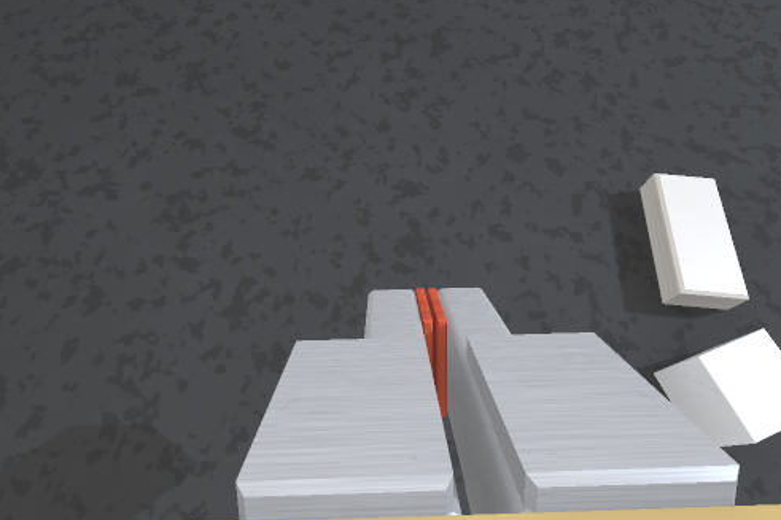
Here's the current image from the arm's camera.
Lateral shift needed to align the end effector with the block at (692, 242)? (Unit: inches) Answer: right 4.9 inches
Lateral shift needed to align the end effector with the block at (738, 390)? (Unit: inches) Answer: right 4.4 inches
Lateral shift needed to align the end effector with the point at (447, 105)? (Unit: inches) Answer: right 1.0 inches
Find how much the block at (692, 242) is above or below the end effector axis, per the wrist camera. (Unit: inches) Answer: up 0.2 inches
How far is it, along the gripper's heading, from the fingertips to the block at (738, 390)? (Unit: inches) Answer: roughly 1.2 inches
